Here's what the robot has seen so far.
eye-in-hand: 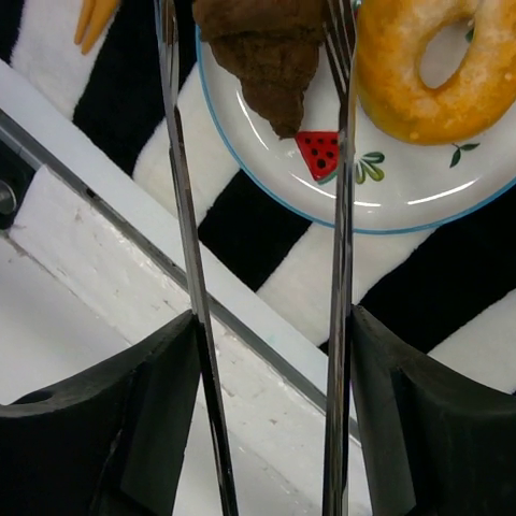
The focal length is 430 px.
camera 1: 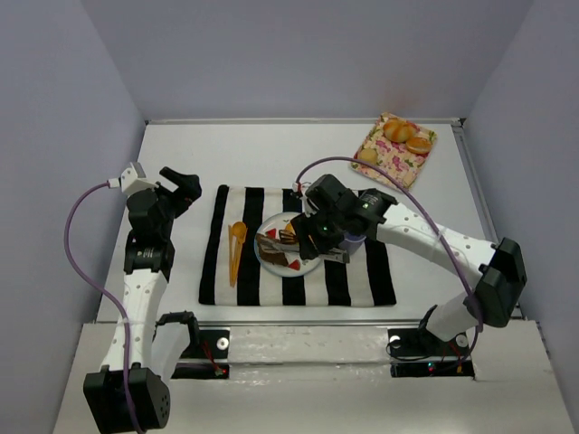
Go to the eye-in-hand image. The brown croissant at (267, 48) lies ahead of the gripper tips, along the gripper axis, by 11.9cm.
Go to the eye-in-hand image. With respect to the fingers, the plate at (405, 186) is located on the right.
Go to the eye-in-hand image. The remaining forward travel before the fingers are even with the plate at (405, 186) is 10.7cm.
